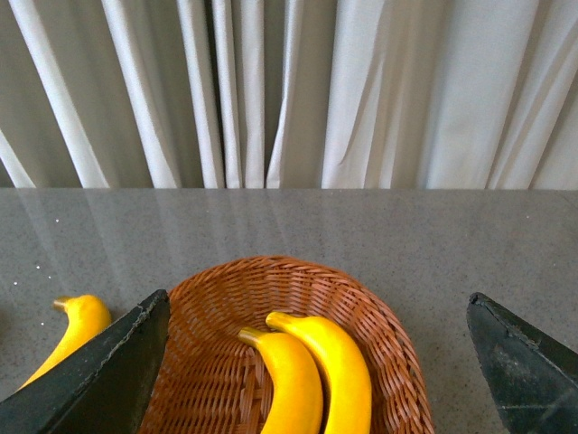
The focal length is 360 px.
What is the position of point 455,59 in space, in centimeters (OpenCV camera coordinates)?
(24.2, -23.6, 51.9)

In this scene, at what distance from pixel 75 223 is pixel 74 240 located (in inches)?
2.00

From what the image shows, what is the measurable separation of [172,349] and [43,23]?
1.668 ft

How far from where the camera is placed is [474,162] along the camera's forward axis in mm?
603

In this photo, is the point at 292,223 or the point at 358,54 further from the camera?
the point at 292,223

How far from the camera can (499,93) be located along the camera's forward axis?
52.4 cm

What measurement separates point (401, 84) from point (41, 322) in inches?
22.35

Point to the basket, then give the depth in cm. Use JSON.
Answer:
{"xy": [379, 334], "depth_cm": 31.3}

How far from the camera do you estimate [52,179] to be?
692 mm

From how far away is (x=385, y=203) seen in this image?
2.005ft

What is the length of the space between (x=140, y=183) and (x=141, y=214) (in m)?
0.140

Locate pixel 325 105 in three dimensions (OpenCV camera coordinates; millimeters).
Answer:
(59, -189, 585)

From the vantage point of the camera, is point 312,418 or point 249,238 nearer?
point 312,418

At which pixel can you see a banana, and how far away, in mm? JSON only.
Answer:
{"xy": [77, 325], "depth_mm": 351}

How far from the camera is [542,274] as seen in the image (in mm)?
453

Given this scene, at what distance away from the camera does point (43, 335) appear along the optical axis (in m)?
0.386

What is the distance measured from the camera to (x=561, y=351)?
0.246 ft

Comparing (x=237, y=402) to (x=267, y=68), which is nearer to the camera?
(x=237, y=402)

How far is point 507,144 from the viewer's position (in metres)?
0.578
